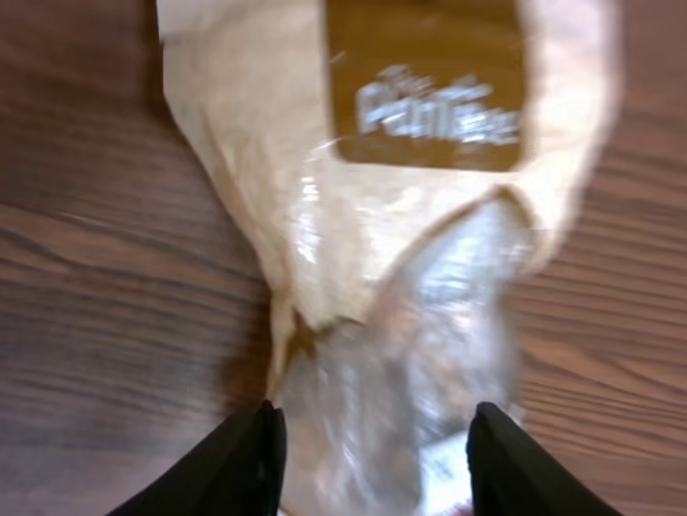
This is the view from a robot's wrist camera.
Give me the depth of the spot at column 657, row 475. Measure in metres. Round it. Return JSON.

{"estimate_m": 0.27}

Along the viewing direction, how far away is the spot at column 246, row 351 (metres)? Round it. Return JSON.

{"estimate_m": 0.18}

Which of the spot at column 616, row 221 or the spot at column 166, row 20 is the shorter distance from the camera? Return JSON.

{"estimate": "spot at column 166, row 20"}

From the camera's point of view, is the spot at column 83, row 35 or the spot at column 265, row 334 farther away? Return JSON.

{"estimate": "spot at column 265, row 334"}

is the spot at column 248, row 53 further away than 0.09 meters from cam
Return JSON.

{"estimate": true}

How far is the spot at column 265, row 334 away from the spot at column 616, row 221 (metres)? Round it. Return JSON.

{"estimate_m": 0.17}

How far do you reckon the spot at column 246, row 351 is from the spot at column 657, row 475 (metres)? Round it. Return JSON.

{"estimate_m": 0.27}

